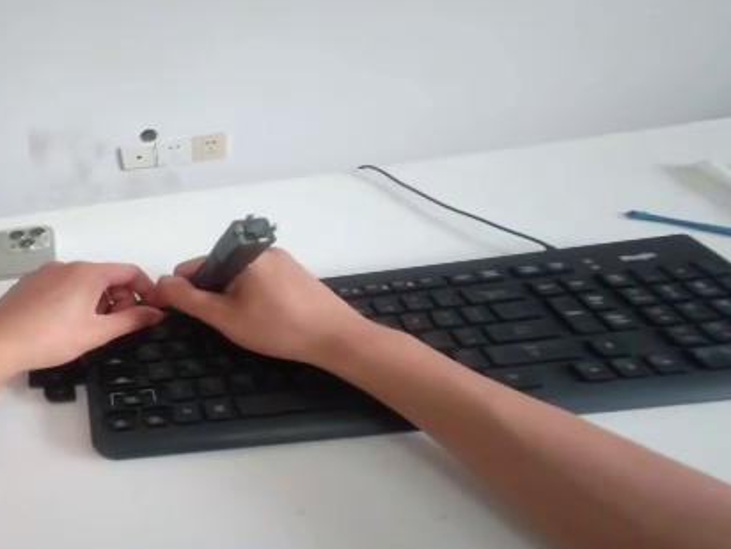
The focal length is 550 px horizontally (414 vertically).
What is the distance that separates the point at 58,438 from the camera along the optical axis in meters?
0.290

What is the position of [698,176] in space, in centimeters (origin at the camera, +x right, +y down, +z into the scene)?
(23.8, -10.1, 61.3)

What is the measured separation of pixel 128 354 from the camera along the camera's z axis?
0.344 m

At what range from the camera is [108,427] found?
30.3 cm

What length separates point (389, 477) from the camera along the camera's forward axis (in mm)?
329

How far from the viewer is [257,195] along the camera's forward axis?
21.23 inches

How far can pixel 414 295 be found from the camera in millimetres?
428

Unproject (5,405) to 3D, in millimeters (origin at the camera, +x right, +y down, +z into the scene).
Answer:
(-215, 114, 300)

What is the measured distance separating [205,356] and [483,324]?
0.175 meters

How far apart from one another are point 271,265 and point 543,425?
0.519 ft

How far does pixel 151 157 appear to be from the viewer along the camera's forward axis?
1305 millimetres

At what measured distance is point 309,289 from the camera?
33.5cm

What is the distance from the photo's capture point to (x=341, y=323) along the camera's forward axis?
0.329m

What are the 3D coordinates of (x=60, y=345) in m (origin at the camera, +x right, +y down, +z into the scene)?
(-0.163, 0.054, 0.284)
